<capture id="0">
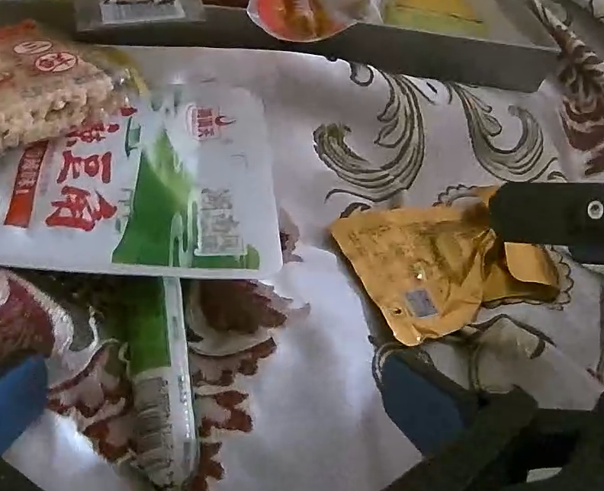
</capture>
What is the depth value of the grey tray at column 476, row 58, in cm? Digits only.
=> 29.4
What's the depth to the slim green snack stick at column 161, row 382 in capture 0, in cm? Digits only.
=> 15.1
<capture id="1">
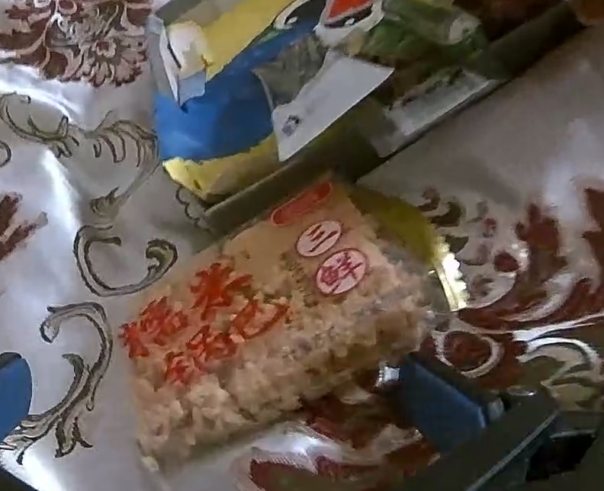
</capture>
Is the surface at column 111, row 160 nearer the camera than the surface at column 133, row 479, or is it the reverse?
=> surface at column 133, row 479
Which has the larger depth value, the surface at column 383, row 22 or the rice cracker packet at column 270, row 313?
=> surface at column 383, row 22
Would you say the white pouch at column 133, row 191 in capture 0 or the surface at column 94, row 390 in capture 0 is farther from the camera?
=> white pouch at column 133, row 191 in capture 0
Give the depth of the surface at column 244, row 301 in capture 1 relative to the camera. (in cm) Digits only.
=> 16.4
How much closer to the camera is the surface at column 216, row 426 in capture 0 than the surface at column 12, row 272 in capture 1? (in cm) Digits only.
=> 7.8
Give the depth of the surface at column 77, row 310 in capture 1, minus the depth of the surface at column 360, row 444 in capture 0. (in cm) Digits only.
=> 4.7
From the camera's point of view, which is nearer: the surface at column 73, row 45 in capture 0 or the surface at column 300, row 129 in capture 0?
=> surface at column 73, row 45 in capture 0
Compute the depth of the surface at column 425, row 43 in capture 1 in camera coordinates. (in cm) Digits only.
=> 17.8
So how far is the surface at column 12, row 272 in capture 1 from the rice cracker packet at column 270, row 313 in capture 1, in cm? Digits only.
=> 14.8
